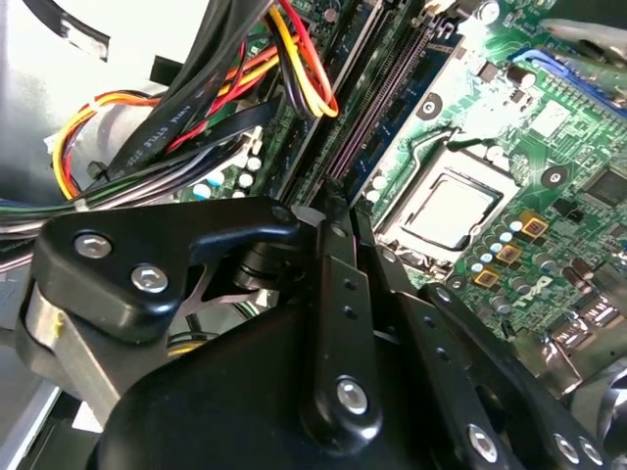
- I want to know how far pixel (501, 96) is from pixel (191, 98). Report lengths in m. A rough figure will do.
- 0.13 m
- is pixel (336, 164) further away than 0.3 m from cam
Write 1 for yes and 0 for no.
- 0
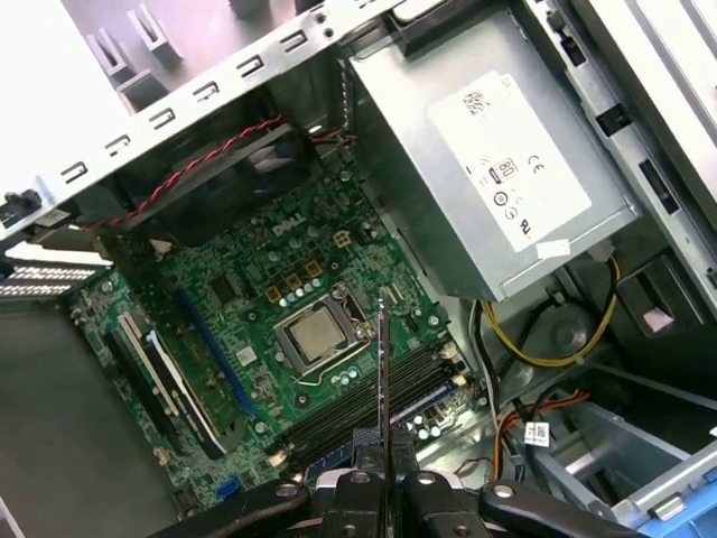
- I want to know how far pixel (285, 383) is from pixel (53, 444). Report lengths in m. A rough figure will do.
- 0.15 m
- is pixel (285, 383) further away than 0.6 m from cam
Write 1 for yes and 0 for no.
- 0
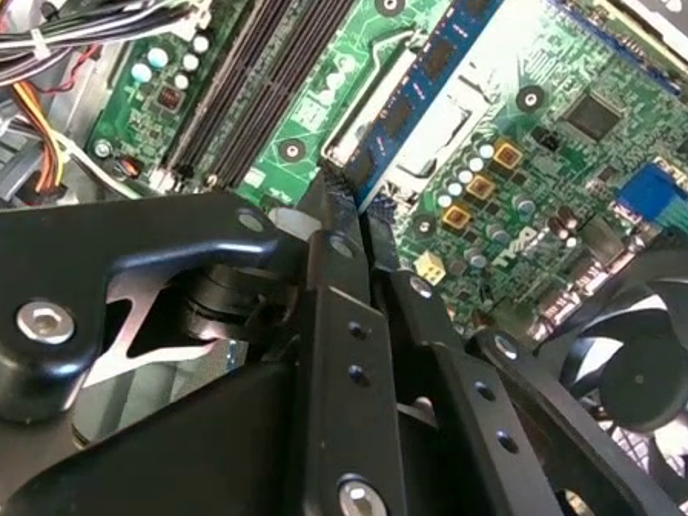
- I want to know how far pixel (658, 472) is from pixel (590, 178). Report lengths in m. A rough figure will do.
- 0.13 m
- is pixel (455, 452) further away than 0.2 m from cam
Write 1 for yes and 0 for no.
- 0
